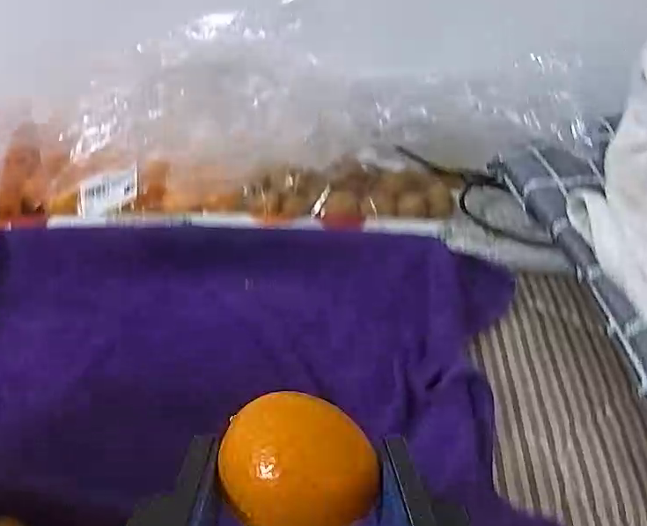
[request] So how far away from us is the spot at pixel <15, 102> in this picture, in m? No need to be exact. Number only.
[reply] 0.46
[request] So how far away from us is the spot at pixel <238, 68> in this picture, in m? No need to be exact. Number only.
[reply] 0.41
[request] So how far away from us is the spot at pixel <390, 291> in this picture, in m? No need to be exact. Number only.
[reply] 0.33
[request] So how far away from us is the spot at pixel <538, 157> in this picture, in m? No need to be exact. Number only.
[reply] 0.37
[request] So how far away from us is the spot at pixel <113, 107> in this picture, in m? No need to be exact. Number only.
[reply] 0.41
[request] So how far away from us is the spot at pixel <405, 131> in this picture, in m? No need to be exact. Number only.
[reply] 0.37
